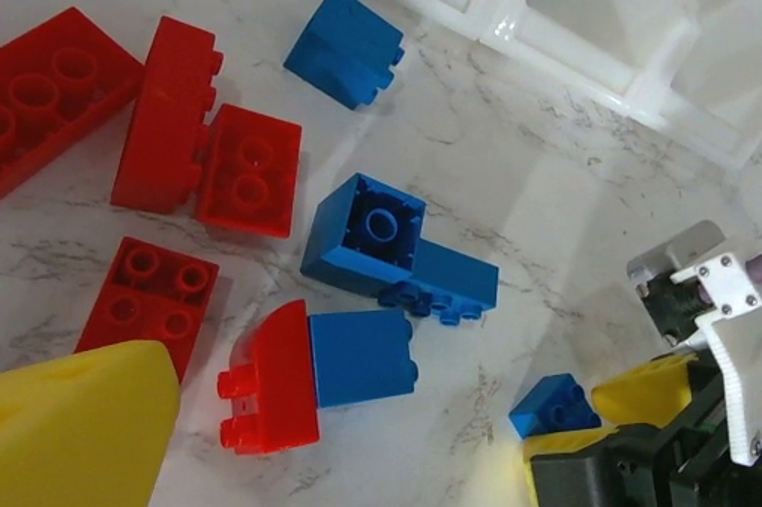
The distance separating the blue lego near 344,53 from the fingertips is 18.8 cm.
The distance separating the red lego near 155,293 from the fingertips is 14.0 cm.
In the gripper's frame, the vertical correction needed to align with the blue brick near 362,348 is 8.0 cm down.
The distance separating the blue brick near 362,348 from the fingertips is 12.5 cm.
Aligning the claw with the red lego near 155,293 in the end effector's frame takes 10.3 cm left and 5.0 cm down.
